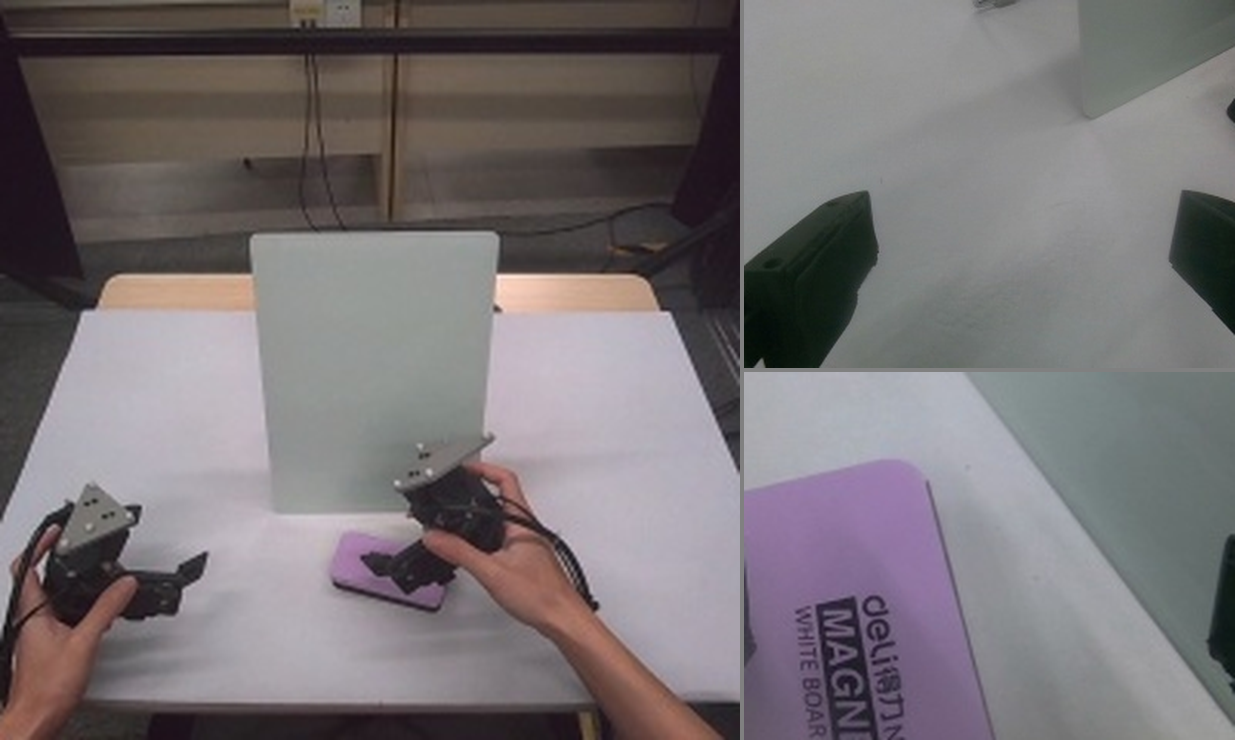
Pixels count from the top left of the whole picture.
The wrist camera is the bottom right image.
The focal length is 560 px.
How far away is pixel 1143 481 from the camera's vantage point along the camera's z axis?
0.446 feet

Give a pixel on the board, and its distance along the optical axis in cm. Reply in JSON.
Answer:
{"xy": [1223, 383], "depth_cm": 11.4}

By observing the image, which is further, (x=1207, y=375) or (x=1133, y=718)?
(x=1133, y=718)

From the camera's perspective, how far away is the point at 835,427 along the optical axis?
0.551ft

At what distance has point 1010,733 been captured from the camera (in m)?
0.134

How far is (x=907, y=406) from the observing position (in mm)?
172

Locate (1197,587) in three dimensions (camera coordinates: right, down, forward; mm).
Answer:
(47, 7, 134)

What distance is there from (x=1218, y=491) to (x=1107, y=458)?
0.097 ft

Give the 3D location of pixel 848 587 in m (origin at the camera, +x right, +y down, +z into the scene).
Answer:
(-0.030, 0.006, 0.117)

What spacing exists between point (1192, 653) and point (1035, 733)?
0.042 metres

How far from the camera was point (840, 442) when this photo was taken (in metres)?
0.166

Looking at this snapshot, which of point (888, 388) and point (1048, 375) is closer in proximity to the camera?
point (1048, 375)

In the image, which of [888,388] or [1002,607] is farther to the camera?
[888,388]

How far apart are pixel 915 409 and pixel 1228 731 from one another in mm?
121

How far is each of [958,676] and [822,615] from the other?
0.102 feet

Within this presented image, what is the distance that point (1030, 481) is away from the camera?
162 millimetres

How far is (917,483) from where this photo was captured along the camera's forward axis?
128 mm

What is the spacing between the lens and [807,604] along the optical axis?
115mm
